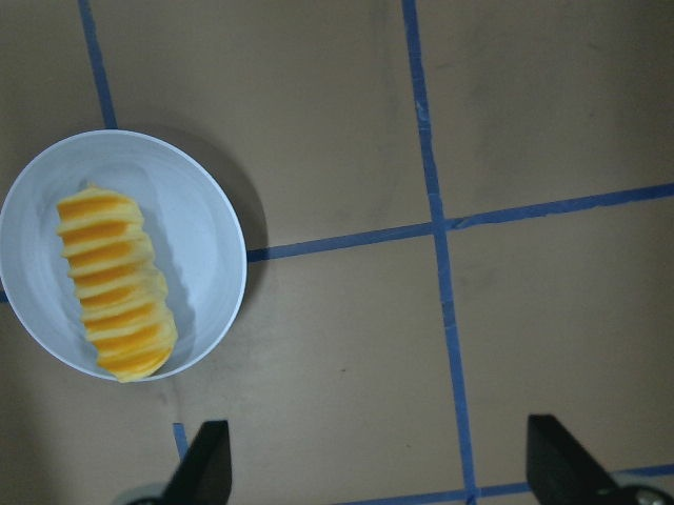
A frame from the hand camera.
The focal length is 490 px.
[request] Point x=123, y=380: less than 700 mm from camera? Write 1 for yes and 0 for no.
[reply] 1
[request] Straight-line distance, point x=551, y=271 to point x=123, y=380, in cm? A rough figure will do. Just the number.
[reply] 35
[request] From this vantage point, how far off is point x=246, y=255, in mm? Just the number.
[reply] 402
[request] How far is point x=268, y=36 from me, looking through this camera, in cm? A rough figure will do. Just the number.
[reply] 37
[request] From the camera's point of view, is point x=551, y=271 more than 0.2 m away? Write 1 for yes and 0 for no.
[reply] 1
